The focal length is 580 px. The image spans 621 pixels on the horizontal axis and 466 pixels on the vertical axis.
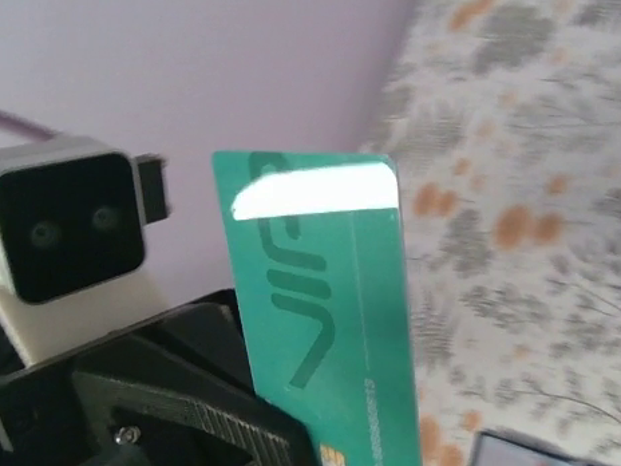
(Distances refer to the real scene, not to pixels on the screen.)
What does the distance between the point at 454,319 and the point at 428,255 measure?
0.293ft

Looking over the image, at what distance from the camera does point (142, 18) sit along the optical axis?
0.714 metres

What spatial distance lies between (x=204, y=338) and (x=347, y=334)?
0.075 meters

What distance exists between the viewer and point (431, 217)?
587mm

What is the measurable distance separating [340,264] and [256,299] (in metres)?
0.031

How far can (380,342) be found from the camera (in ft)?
0.353

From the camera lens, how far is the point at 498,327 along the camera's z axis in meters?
0.443

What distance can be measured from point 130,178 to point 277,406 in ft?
0.300

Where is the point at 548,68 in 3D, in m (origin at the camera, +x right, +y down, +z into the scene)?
(0.216, -0.149, 0.505)

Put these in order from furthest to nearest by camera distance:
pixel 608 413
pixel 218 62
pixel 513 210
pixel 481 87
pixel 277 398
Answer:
pixel 218 62
pixel 481 87
pixel 513 210
pixel 608 413
pixel 277 398

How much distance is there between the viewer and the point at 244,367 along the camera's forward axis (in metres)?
0.162

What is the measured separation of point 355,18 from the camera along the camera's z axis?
80.3cm

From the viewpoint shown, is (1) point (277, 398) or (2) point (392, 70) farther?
(2) point (392, 70)

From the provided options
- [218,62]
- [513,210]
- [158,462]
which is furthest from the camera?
[218,62]

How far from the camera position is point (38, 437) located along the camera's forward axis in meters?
0.171

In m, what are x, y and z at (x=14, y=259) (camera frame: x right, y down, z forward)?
(-0.081, 0.008, 0.171)

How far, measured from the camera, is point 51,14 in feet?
2.237

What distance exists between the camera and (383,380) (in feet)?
0.361

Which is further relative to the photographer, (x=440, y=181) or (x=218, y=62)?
(x=218, y=62)

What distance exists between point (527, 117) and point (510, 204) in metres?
0.087

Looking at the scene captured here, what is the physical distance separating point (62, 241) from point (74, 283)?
0.045 ft

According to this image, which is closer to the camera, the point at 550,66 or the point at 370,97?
the point at 550,66

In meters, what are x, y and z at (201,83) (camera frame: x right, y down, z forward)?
(-0.131, -0.183, 0.747)
